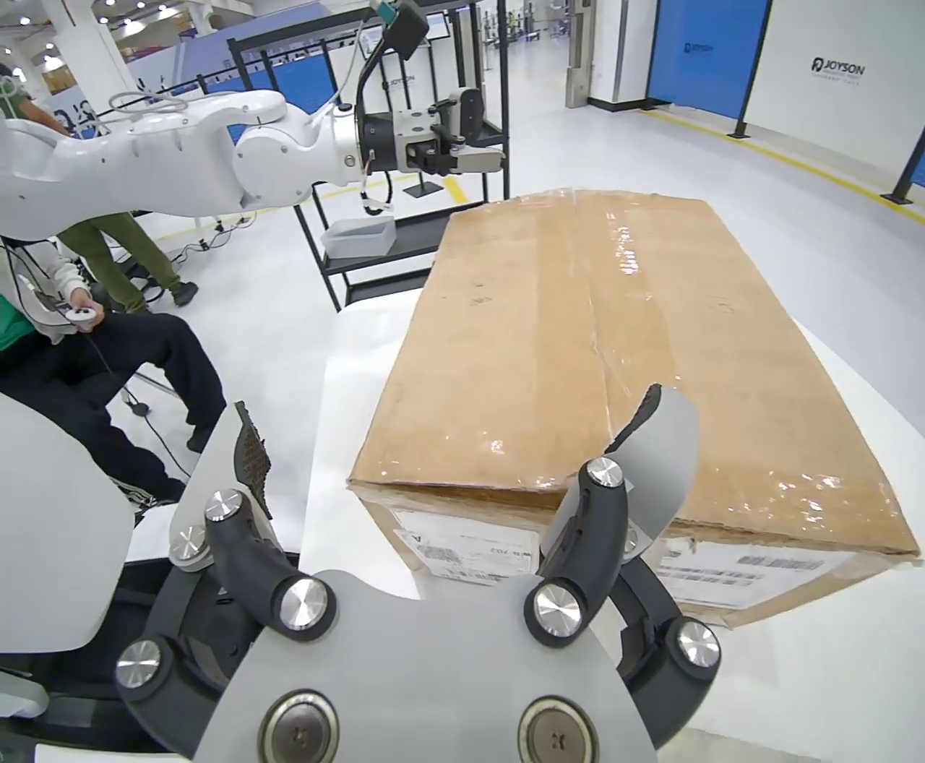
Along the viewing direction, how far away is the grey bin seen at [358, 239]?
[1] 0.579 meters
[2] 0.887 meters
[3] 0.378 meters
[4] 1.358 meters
4
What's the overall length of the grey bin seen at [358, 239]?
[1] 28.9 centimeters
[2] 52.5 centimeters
1
